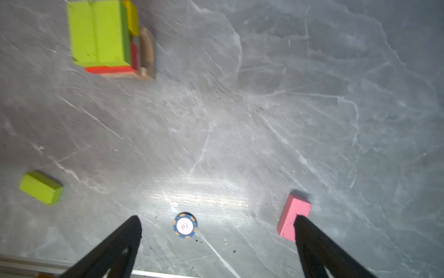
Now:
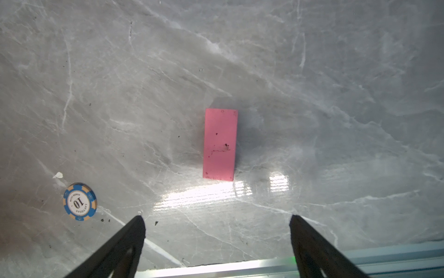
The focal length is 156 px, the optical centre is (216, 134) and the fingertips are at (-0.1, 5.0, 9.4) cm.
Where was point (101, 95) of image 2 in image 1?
[222, 164]
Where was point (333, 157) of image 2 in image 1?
[355, 241]
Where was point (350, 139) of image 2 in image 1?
[367, 234]
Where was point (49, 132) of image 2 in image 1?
[177, 175]
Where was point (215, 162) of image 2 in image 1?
[290, 229]
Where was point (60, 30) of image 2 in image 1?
[208, 118]
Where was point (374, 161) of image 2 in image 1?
[376, 250]
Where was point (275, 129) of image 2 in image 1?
[326, 216]
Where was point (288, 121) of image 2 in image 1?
[335, 214]
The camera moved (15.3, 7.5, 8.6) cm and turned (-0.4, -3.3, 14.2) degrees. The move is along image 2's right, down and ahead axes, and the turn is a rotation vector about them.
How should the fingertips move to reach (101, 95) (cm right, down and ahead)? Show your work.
Match in image 1: (222, 164)
Lens distortion: small
Corrected for the turn = (222, 164) rotated by (0.4, 3.3, -14.2) degrees = (238, 160)
Shift in x = 238 − 101 = 137 px
Pixels from centre = 238 − 216 = 22 px
Depth = (focal length × move right − pixels from centre × move ahead) / shift = (156 × 15.3 − 22 × 8.6) / 137 = (2386.8 − 189.2) / 137 = 2197.6 / 137 = 16.0 cm
Right of the camera ≈ -11.8 cm
Down from the camera ≈ -3.8 cm
Offset = (right, down, depth) − fingertips = (-11.8, -3.8, 16.0) − (-0.1, 5.0, 9.4) = (-11.7, -8.8, 6.6) cm
Between the fingers? no
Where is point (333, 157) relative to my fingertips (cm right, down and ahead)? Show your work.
Match in image 1: (355, 241)
Lens distortion: small
Corrected for the turn = (355, 241) rotated by (0.4, 3.3, -14.2) degrees = (395, 205)
Shift in x = 395 − 333 = 62 px
Pixels from centre = 395 − 216 = 179 px
Depth = (focal length × move right − pixels from centre × move ahead) / shift = (156 × 15.3 − 179 × 8.6) / 62 = (2386.8 − 1539.4) / 62 = 847.4 / 62 = 13.7 cm
Right of the camera = (x − centre x) × depth / focal length = (333 − 216) × 13.7 / 156 = 10.3 cm
Down from the camera = (y − centre y) × depth / focal length = (157 − 134) × 13.7 / 156 = 2.0 cm
Offset = (right, down, depth) − fingertips = (10.3, 2.0, 13.7) − (-0.1, 5.0, 9.4) = (10.4, -3.0, 4.3) cm
Between the fingers? no
